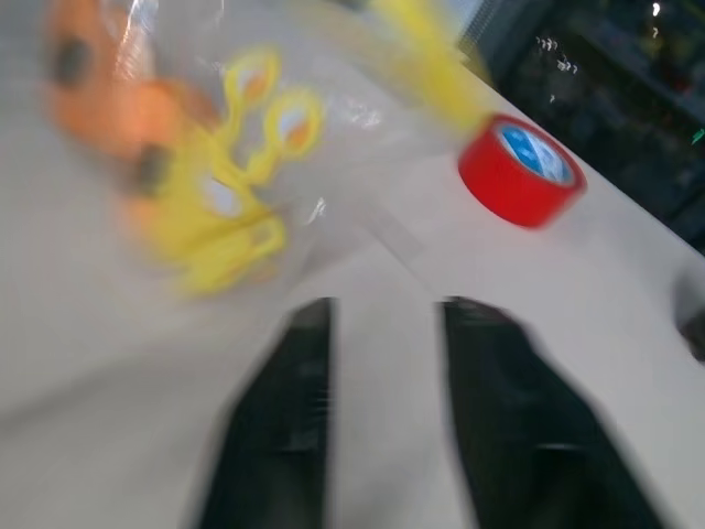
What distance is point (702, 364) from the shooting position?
355 mm

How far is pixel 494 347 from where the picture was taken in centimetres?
7.4

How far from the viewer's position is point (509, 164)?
355 mm

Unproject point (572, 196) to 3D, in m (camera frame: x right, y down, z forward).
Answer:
(0.192, -0.061, 0.368)

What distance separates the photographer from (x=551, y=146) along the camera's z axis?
1.327ft

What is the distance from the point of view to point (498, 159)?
1.184 feet

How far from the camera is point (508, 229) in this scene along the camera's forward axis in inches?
14.54

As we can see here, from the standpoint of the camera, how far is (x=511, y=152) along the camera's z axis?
365 millimetres

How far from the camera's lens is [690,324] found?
0.37m

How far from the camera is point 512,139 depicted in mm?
387
